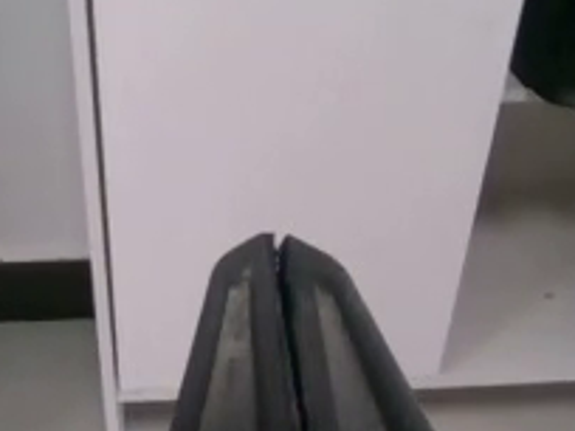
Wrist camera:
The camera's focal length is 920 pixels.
Prompt: Checking: how far is the surface at (162, 170) from the surface at (460, 1)? Tell me briefly.
Response: Roughly 18.6 centimetres in a straight line.

Prompt: If you measured straight from the surface at (26, 108) to the surface at (133, 207) with a ruler, what would you get? Tell me briefly.
Response: About 27.6 centimetres, straight-line.

Prompt: How far is the surface at (435, 364) away from the surface at (305, 221)? Tell me briefly.
Response: It comes to 16.9 centimetres.

Prompt: Would the surface at (26, 108) be more than 30 centimetres from the camera in this shot?
Response: yes

Prompt: Of the two, the surface at (162, 170) and the surface at (508, 260), which is closest to the camera? Tell me briefly.
Response: The surface at (162, 170) is nearer.

Prompt: farther from camera: the surface at (435, 364) than the surface at (305, 221)?
Response: yes

